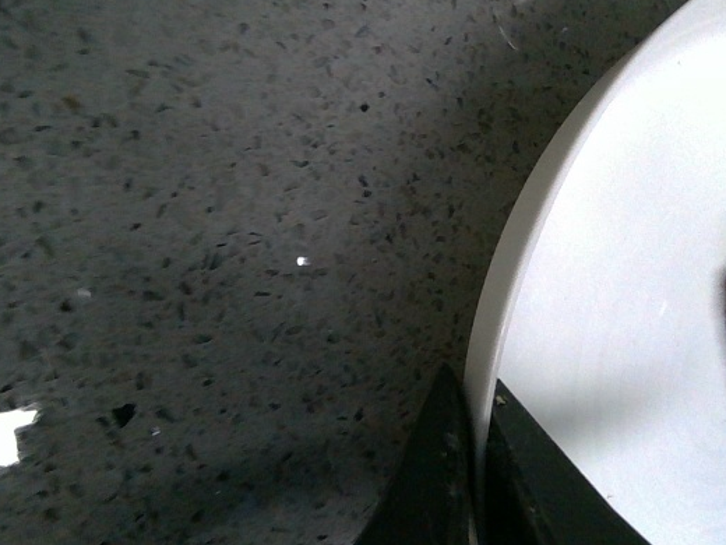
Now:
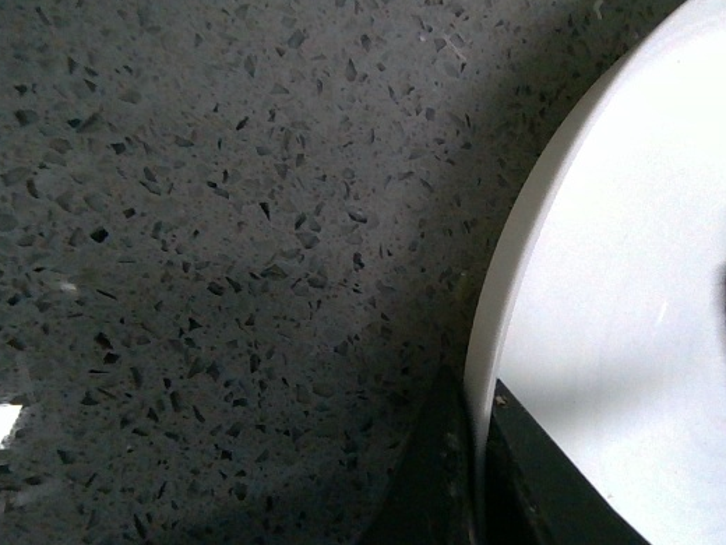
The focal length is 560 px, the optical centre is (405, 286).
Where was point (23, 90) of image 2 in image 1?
[326, 6]
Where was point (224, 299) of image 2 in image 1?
[432, 163]
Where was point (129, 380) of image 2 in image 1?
[375, 211]
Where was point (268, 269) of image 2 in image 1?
[459, 146]
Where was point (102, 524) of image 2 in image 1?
[356, 311]
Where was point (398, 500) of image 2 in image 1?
on the gripper
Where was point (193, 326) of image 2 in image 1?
[414, 179]
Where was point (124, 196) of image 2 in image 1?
[378, 83]
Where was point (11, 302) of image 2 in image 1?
[313, 146]
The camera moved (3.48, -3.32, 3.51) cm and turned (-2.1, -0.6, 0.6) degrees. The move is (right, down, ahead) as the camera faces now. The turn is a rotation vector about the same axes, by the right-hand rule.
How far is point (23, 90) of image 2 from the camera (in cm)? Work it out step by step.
Match in image 1: (326, 6)
Lens distortion: small
Without the rotation = (326, 6) rotated by (2.1, 0.6, -0.6) degrees = (327, -19)
Shift in x = 327 − 23 = 304 px
Pixels from centre = 327 − 405 = -78 px
Depth = (focal length × move right − pixels from centre × move ahead) ÷ shift = (560 × 3.48 − (-78) × 3.51) ÷ 304 = (1948.8 − (-273.78)) ÷ 304 = 2222.58 ÷ 304 = 7.3 cm
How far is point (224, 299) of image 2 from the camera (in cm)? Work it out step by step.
Match in image 1: (432, 163)
Lens distortion: small
Without the rotation = (432, 163) rotated by (2.1, 0.6, -0.6) degrees = (437, 141)
Shift in x = 437 − 224 = 213 px
Pixels from centre = 437 − 405 = 32 px
Depth = (focal length × move right − pixels from centre × move ahead) ÷ shift = (560 × 3.48 − 32 × 3.51) ÷ 213 = (1948.8 − 112.32) ÷ 213 = 1836.48 ÷ 213 = 8.6 cm
